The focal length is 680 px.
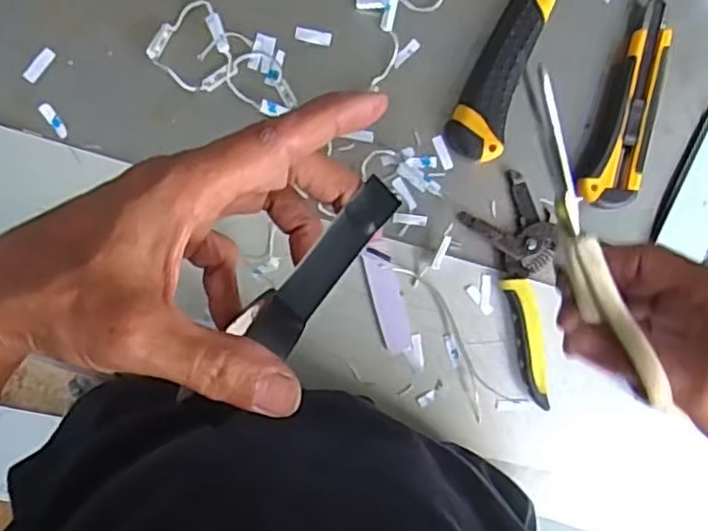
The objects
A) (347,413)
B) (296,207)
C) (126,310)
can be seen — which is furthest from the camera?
(347,413)

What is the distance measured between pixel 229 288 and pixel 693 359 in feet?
0.713

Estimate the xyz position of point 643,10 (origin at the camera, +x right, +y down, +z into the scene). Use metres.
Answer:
(0.214, -0.188, 0.511)

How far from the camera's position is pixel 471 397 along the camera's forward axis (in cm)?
50.7

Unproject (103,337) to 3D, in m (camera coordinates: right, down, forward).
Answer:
(-0.084, 0.025, 0.229)

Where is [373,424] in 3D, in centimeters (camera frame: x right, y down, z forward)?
(1.1, 8.8, 37.2)

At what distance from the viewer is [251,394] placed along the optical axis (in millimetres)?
245

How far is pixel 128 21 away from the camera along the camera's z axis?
1.551ft

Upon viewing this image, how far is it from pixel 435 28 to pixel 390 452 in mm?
308

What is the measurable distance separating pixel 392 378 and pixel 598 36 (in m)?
0.298

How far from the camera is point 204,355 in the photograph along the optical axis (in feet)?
0.781

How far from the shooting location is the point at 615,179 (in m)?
0.501

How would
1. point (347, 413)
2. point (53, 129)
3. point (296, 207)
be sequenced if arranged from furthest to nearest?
point (53, 129)
point (347, 413)
point (296, 207)

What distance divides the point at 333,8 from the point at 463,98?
4.42 inches

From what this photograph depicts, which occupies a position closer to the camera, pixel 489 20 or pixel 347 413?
pixel 347 413

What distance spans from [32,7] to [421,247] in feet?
1.029

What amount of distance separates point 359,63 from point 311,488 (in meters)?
0.311

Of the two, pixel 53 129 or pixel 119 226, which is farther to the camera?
pixel 53 129

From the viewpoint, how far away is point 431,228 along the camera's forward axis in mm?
501

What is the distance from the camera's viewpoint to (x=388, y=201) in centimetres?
28.9

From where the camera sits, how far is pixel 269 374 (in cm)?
24.7

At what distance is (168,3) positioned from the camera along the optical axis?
47.6 cm

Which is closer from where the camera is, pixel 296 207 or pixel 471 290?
pixel 296 207
